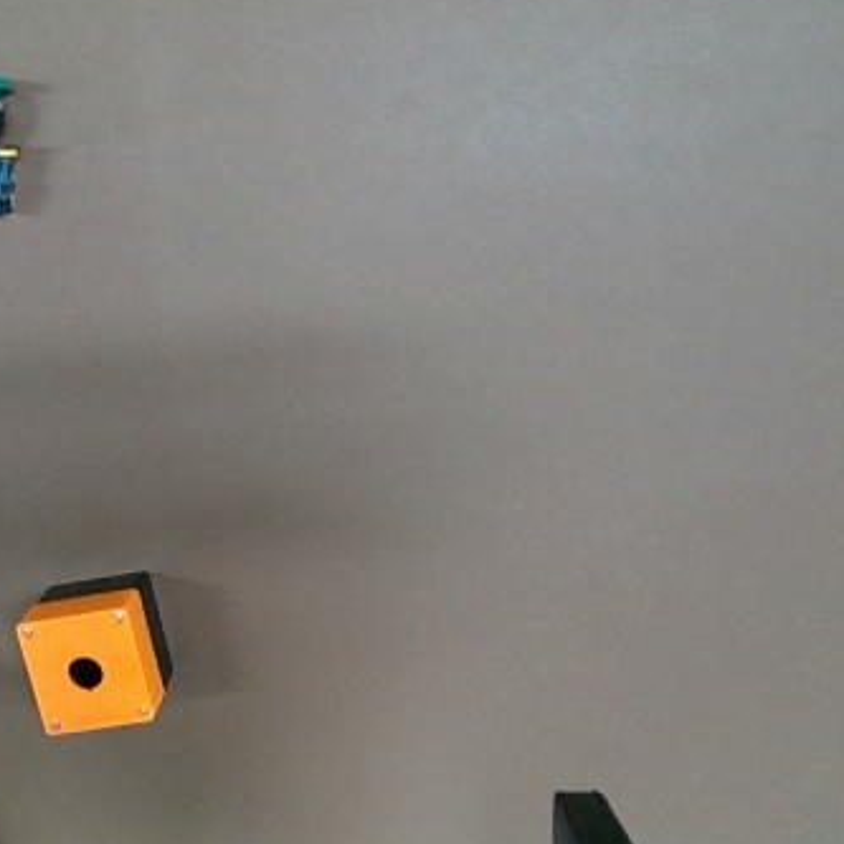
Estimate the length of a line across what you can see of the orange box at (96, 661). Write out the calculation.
True span ~ 9.5 cm
Endpoints: (77, 584), (113, 726)
Apparent span = sqrt((113 - 77)**2 + (726 - 584)**2) = 146 px
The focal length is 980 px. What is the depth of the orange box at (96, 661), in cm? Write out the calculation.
Depth = focal length * true span / apparent span = 980 * 9.5 / 146 = 63.8 cm
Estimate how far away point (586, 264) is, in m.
0.59
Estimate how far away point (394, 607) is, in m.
0.66
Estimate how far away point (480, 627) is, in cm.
65.9
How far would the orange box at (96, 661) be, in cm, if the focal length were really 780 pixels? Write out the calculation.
Depth = focal length * true span / apparent span = 780 * 9.5 / 146 = 50.8 cm
